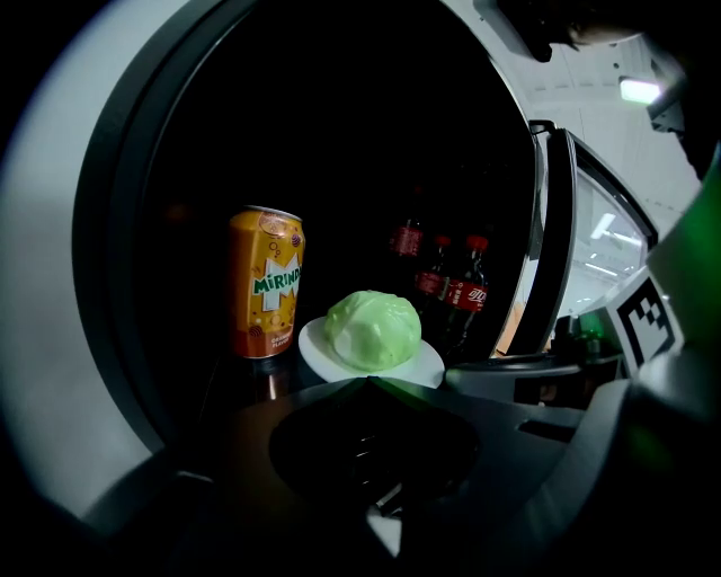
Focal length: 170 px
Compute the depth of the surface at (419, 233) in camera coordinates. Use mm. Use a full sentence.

The camera sees the surface at (419, 233) at a depth of 197 millimetres.

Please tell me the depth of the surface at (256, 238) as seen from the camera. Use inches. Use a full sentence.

The z-distance from the camera to the surface at (256, 238) is 3.1 inches.

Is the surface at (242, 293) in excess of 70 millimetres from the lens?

yes

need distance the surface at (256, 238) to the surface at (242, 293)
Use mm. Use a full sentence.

The surface at (256, 238) and the surface at (242, 293) sit about 32 millimetres from each other.

